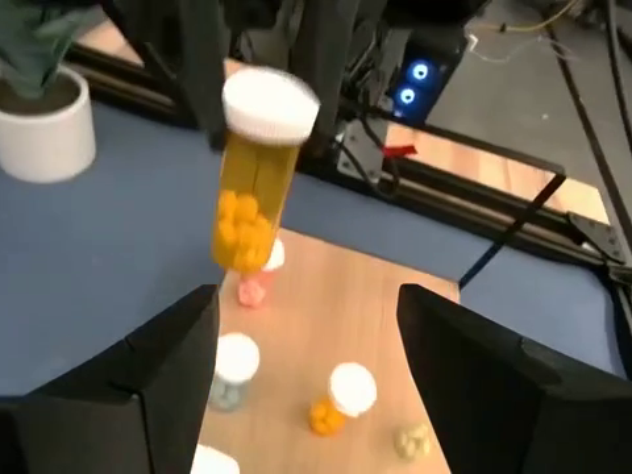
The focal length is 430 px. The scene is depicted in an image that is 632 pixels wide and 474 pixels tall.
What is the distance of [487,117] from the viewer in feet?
7.906

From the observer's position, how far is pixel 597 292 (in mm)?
490

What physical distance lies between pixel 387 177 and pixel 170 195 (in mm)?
245

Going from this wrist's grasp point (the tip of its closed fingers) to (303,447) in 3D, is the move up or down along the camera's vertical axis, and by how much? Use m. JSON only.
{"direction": "down", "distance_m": 0.113}

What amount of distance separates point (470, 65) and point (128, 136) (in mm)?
2811

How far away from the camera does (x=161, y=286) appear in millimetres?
359

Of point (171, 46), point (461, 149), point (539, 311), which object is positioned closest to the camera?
point (171, 46)

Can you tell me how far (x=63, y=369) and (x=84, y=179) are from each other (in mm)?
197

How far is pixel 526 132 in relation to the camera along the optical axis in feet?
7.878

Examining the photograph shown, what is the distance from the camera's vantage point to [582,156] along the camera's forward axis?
7.825 ft

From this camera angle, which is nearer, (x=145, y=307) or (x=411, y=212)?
(x=145, y=307)

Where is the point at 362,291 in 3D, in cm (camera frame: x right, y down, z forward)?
(3.7, 4.5, 35.7)

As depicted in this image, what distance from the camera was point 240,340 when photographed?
0.769ft

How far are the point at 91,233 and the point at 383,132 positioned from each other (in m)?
0.366

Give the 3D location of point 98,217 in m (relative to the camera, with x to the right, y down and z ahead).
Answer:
(-0.204, -0.018, 0.385)

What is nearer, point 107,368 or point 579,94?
point 107,368

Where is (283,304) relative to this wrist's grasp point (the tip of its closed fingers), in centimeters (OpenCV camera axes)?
(-2.6, 3.4, 21.8)

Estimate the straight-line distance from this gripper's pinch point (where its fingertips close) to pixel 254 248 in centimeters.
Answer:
3.9

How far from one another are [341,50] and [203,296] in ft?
0.267

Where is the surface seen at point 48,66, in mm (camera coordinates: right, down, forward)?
(-226, -144, 340)

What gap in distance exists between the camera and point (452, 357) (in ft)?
0.278

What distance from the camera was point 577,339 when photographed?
44.3 cm

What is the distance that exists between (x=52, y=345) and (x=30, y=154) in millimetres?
180

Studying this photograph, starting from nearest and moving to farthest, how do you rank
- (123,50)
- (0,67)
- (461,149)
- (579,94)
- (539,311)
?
1. (0,67)
2. (539,311)
3. (123,50)
4. (461,149)
5. (579,94)

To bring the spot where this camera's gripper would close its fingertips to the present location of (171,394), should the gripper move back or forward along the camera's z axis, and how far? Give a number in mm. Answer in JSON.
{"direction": "back", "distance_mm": 43}

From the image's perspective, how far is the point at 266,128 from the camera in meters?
0.107

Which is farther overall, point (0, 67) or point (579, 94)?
point (579, 94)
